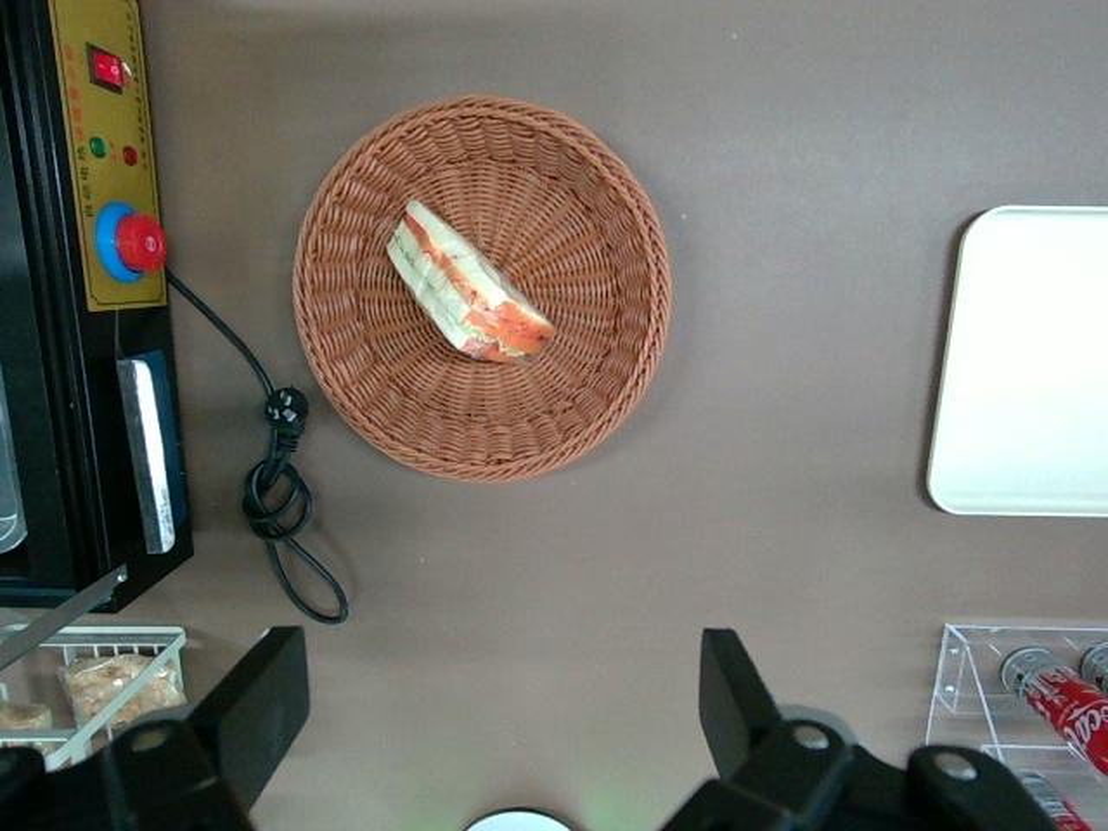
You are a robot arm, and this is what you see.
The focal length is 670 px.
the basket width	292 mm
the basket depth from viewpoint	574 mm
